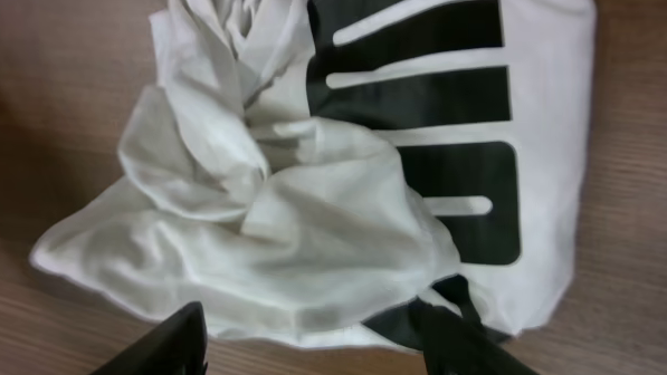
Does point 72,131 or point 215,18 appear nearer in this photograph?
point 215,18

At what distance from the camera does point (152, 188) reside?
168 mm

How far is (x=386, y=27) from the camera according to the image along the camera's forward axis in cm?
15.8

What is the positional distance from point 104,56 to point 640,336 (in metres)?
0.350

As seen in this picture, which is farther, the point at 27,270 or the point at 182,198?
the point at 27,270

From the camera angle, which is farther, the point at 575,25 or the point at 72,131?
the point at 72,131

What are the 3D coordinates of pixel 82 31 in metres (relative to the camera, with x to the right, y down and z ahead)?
(-0.160, -0.099, 0.224)

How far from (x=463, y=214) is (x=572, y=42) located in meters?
0.080

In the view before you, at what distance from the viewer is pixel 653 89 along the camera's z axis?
0.568 ft

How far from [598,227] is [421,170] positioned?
0.109 metres

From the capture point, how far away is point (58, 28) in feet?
0.742

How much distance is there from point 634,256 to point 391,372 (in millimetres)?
149

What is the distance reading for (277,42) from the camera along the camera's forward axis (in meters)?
0.172

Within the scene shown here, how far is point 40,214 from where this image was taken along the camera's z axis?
26.0 cm

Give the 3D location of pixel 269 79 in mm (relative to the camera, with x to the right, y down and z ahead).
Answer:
(-32, -54, 179)

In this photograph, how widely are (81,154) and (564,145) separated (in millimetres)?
283

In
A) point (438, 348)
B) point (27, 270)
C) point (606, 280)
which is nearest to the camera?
point (438, 348)

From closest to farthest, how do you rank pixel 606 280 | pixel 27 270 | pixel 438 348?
pixel 438 348
pixel 606 280
pixel 27 270

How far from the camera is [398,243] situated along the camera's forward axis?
5.70 inches

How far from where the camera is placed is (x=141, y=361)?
61mm

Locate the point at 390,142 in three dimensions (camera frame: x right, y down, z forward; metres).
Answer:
(0.024, -0.019, 0.153)

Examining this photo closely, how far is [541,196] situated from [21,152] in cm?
32.7

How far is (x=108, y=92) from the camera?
0.228 m
